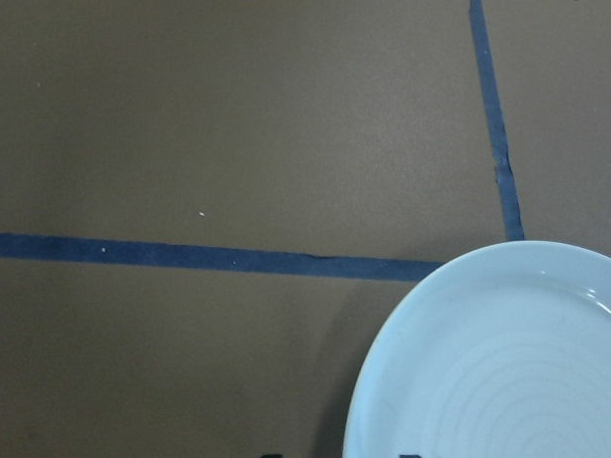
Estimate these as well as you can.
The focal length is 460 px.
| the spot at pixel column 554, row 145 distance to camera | 24.5 centimeters. |
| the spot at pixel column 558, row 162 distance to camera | 24.1 centimeters. |
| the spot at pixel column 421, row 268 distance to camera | 20.8 centimeters. |
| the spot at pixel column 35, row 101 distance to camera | 20.0 centimeters. |
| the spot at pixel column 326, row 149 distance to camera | 22.0 centimeters. |
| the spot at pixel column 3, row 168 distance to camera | 18.8 centimeters. |
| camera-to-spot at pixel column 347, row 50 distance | 24.1 centimeters. |
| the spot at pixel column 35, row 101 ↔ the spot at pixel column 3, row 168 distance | 3.4 centimeters. |
